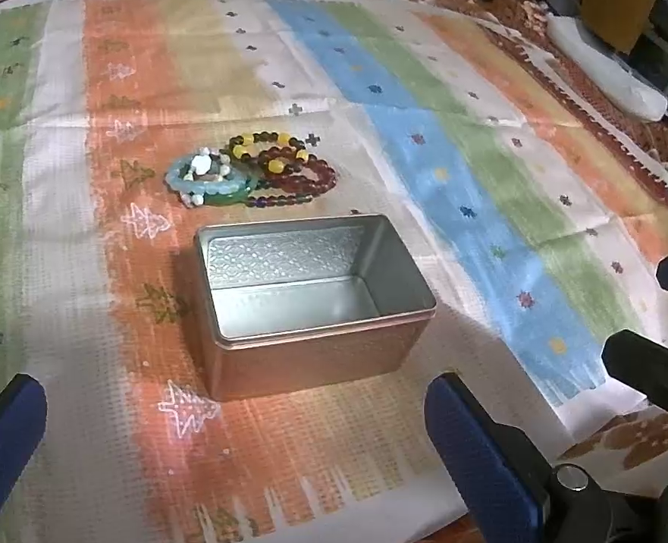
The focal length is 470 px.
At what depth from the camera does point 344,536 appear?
240mm

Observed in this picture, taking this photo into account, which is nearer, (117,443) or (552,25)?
(117,443)

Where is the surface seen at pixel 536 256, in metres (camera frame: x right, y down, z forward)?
(0.222, -0.014, 0.475)

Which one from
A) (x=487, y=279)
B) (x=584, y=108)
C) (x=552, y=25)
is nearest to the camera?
(x=487, y=279)

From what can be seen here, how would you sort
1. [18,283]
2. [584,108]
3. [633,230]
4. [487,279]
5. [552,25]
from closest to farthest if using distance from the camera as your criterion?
1. [18,283]
2. [487,279]
3. [633,230]
4. [584,108]
5. [552,25]

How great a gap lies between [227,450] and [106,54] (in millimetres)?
513

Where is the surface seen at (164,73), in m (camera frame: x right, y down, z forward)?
(-0.200, -0.245, 0.508)

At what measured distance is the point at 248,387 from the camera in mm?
280

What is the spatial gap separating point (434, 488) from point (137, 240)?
0.285 m

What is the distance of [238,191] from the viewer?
1.339 ft

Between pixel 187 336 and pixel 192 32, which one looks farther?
pixel 192 32

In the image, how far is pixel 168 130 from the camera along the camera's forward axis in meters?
0.443

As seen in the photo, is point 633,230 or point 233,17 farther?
point 233,17

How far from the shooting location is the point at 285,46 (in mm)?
624

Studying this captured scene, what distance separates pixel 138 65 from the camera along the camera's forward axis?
0.505 meters

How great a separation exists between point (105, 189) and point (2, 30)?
1.394ft

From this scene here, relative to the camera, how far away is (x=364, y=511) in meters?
0.254

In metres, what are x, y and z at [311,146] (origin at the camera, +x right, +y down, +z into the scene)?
(-0.022, -0.133, 0.486)

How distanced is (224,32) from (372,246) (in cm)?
45.7

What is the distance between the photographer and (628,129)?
84.8 centimetres

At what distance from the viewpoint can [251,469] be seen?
0.258 metres

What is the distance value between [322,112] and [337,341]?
0.340m

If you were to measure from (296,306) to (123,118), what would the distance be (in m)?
0.280
